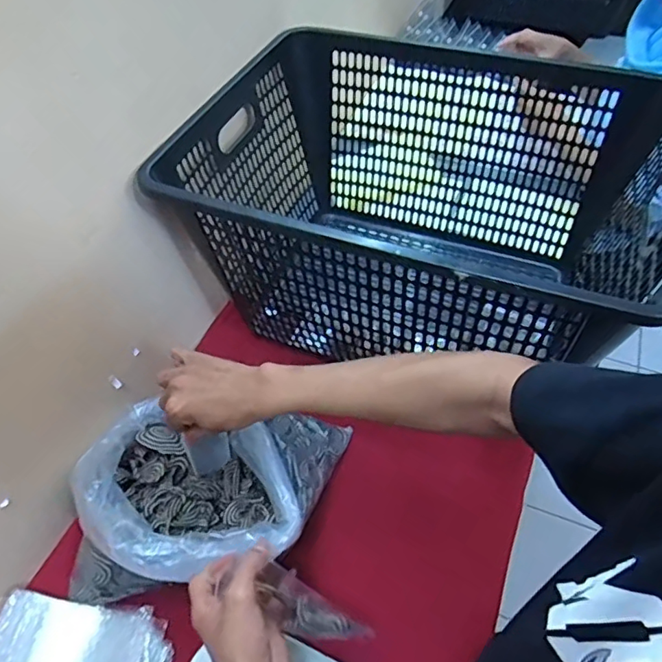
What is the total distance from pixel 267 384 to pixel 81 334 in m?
0.246

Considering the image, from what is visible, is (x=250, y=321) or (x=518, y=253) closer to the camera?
(x=250, y=321)

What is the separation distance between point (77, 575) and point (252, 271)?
1.288ft

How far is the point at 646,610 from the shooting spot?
293mm

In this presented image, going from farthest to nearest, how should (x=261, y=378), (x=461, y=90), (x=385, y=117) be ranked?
1. (x=385, y=117)
2. (x=461, y=90)
3. (x=261, y=378)

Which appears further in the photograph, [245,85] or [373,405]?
[245,85]

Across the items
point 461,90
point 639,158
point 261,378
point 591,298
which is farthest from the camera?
point 461,90

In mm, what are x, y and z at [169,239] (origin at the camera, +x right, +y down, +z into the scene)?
(-210, -120, 706)

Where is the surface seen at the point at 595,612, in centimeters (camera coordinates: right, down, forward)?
(15.0, 15.9, 31.6)

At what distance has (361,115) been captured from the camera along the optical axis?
0.870m

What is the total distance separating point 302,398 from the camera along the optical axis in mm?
546

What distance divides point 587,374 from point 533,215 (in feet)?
1.721

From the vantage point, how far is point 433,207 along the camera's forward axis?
92.6 cm

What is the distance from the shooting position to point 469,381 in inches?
18.31

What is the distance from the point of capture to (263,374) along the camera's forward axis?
568 mm

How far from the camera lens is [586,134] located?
0.740 metres

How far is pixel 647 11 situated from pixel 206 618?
1.075 m

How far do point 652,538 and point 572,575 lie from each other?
9.7cm

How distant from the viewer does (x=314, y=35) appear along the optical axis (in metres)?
0.791

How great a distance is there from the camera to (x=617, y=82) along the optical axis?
68.0cm

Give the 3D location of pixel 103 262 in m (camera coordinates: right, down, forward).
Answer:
(-0.259, -0.079, 0.619)

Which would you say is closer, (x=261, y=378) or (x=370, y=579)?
(x=261, y=378)

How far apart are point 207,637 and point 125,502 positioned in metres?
0.183
